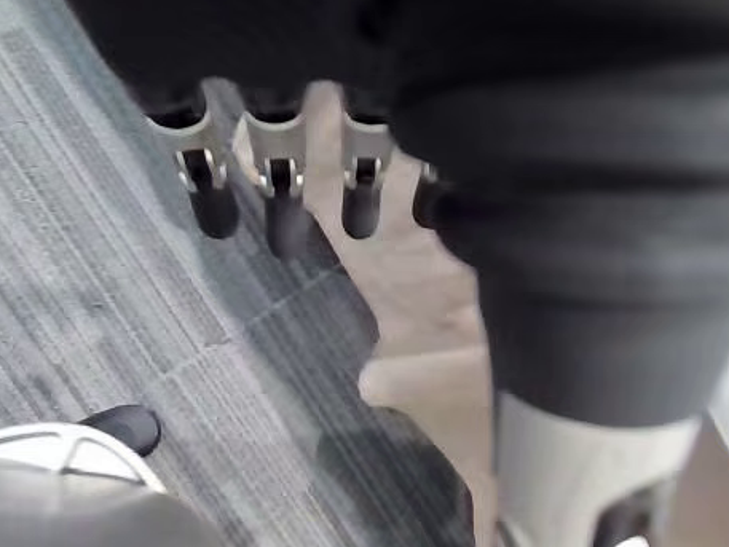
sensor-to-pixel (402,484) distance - 637 millimetres.
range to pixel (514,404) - 67 millimetres.
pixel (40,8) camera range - 559 millimetres.
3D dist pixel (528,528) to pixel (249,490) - 553 millimetres.
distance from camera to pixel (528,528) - 72 millimetres.
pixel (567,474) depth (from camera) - 65 millimetres.
